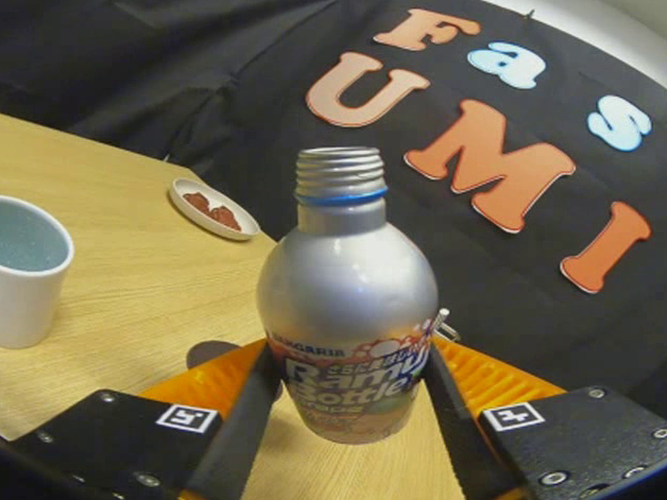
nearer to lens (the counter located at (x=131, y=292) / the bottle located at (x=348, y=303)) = bottle
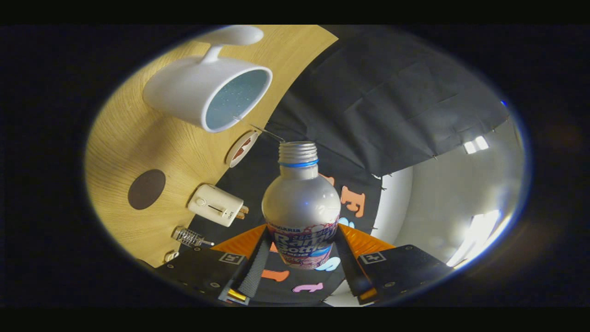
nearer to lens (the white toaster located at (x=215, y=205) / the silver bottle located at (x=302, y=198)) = silver bottle
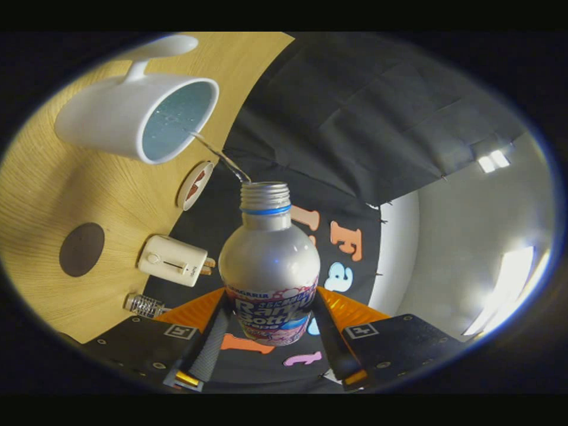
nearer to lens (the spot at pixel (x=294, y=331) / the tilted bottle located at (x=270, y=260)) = tilted bottle located at (x=270, y=260)
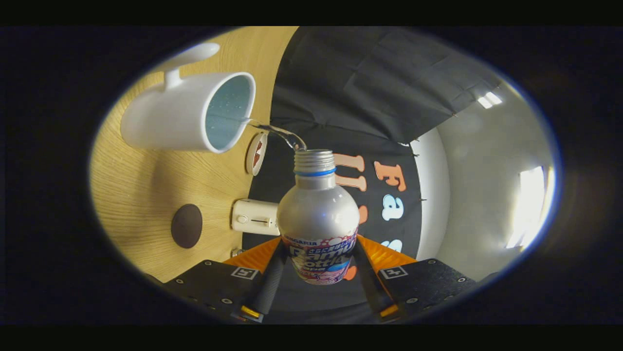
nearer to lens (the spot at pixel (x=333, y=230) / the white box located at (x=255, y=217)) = spot at pixel (x=333, y=230)
